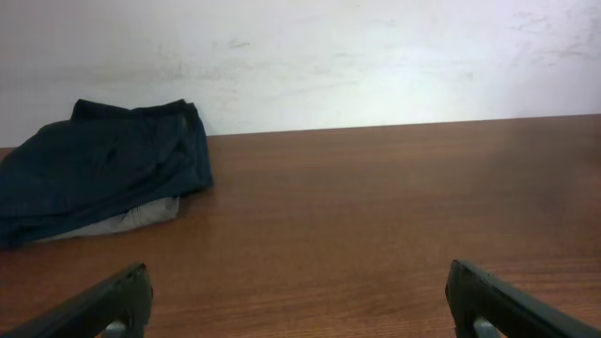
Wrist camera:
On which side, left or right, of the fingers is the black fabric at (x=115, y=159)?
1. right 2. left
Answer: 2
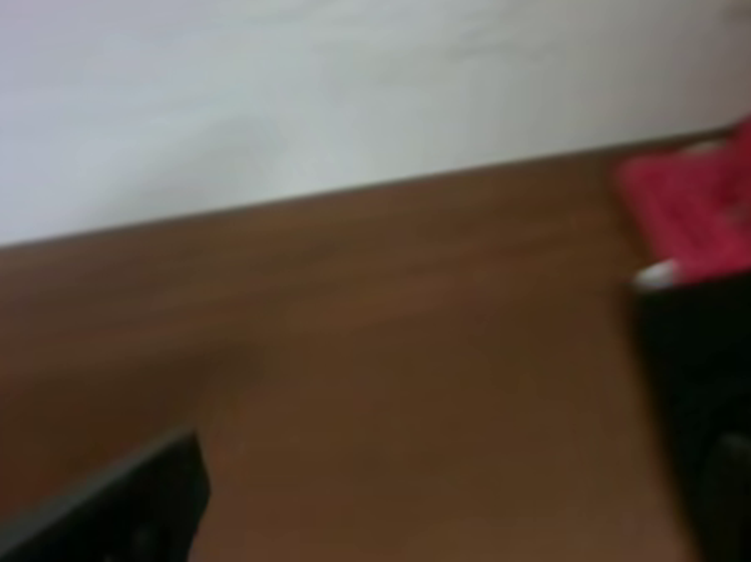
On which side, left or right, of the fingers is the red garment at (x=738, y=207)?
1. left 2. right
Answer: 2
